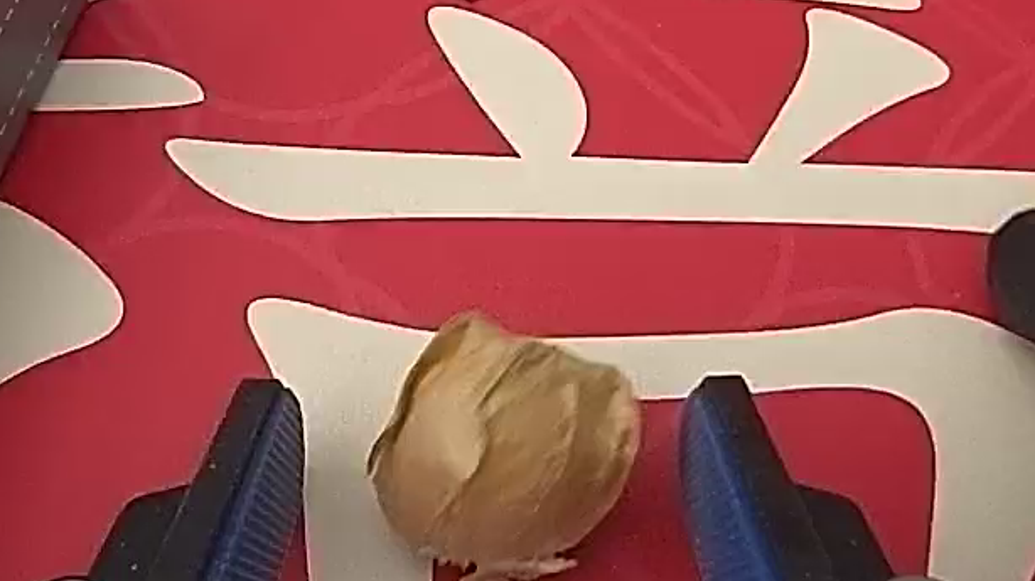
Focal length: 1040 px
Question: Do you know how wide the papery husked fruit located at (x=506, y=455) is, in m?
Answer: 0.027 meters

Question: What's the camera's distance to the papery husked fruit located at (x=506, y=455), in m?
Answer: 0.107 meters

